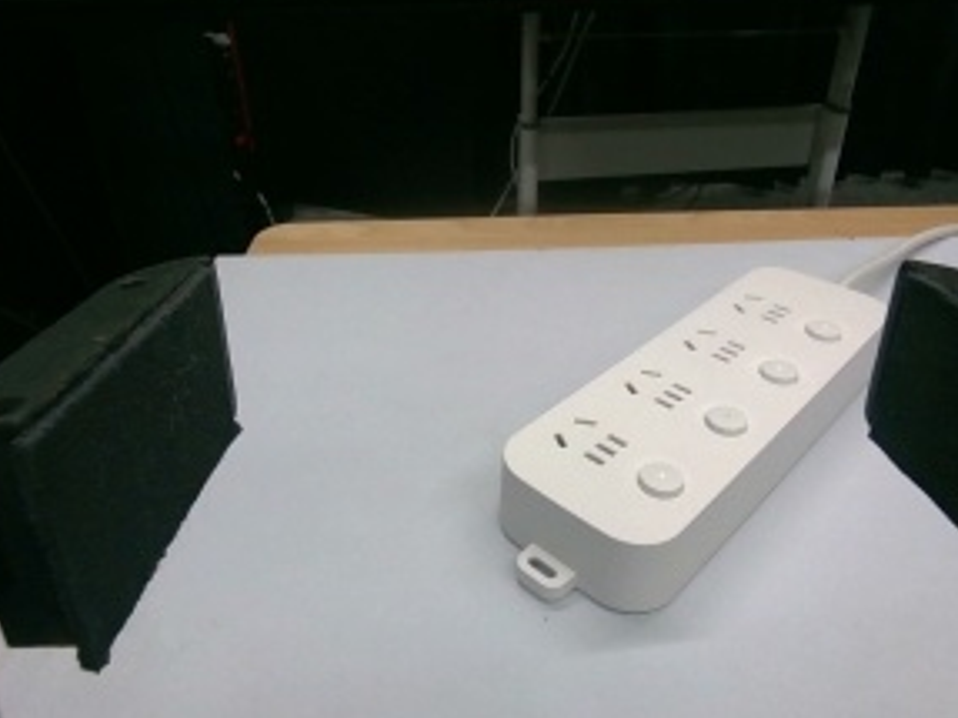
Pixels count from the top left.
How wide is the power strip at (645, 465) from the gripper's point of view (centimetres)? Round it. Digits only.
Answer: 7
